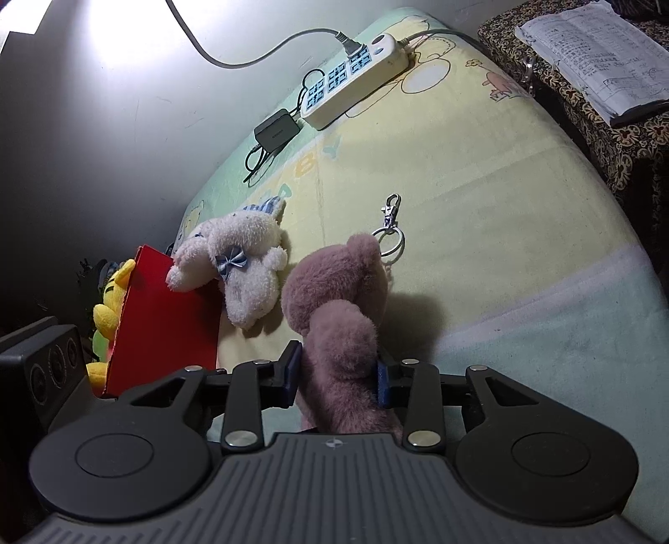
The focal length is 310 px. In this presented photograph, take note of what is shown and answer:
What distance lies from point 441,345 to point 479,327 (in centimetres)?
2.6

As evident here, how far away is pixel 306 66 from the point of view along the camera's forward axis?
0.552 m

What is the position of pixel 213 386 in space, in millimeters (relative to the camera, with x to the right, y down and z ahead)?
(-37, 34, 85)

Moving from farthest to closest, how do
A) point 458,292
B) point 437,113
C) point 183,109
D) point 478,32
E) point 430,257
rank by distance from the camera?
point 183,109, point 478,32, point 437,113, point 430,257, point 458,292

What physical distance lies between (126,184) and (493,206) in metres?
0.935

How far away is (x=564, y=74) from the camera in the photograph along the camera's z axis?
28.1 cm

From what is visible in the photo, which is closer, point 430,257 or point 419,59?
point 430,257

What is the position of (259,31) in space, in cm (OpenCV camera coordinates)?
(-15.4, -47.6, 47.1)

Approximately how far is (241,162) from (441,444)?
25.96 inches

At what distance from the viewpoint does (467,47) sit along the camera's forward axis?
0.900 feet

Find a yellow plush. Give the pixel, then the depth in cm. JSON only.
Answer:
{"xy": [109, 301], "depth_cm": 29.2}

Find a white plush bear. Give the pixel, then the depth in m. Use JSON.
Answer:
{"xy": [247, 268], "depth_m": 0.301}

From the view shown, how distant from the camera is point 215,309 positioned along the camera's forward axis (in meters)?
0.394

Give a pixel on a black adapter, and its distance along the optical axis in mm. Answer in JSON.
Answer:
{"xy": [276, 129], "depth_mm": 449}

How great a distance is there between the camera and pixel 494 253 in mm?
173

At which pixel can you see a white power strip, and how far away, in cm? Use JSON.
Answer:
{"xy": [356, 79], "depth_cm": 33.8}

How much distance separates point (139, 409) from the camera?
57 millimetres

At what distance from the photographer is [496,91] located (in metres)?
0.213

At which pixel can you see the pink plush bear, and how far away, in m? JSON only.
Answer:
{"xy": [334, 301], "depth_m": 0.146}

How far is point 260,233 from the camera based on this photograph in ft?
1.014

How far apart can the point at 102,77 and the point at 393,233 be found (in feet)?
2.488

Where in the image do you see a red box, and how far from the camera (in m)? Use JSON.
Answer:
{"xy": [163, 317], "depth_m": 0.327}

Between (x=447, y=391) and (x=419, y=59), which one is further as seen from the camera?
(x=419, y=59)
